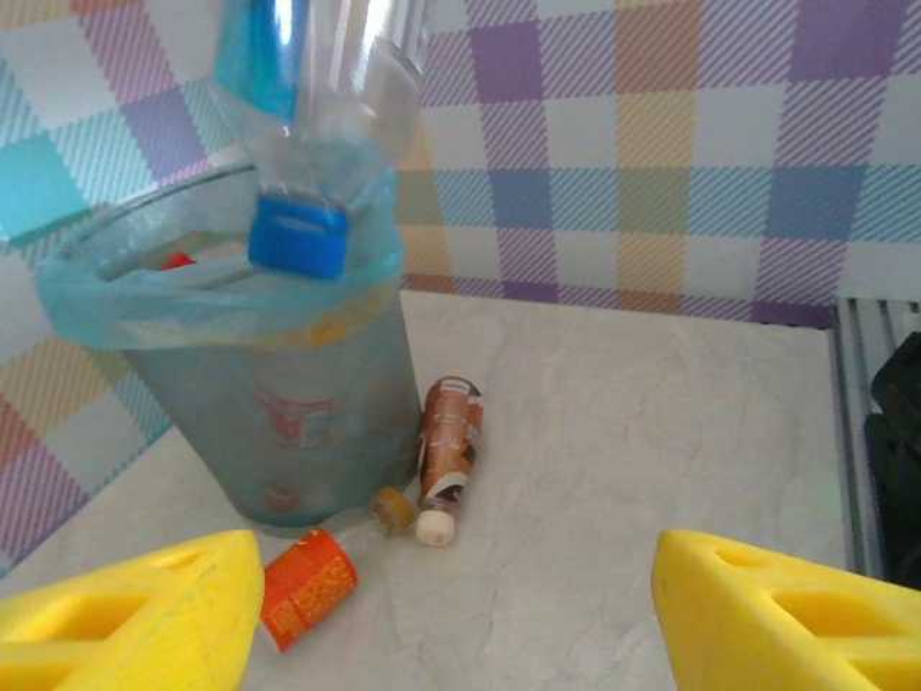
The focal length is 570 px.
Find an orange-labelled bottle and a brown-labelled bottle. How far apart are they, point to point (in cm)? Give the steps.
Orange-labelled bottle: pixel (310, 588), depth ≈ 42.2 cm
Brown-labelled bottle: pixel (449, 432), depth ≈ 52.9 cm
Difference across the image ≈ 14.5 cm
Depth difference = 52.9 - 42.2 = 10.7 cm
Straight-line distance = sqrt(difference across the image^2 + depth difference^2) = sqrt(14.5^2 + 10.7^2) = 18.0 cm
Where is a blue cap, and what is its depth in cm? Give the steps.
Pixel: (298, 238)
Edges: (250, 228), (345, 245)
Apparent size = sqrt((345 - 250)^2 + (245 - 228)^2) = 97 px
Real size ≈ 2.9 cm
Distance = focal length * real size / apparent size = 570 * 2.9 / 97 = 17.0 cm
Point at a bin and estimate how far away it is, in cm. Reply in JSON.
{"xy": [215, 418], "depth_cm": 45.3}
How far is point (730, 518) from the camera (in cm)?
46.5
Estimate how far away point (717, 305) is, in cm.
75.4
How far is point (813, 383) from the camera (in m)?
0.574
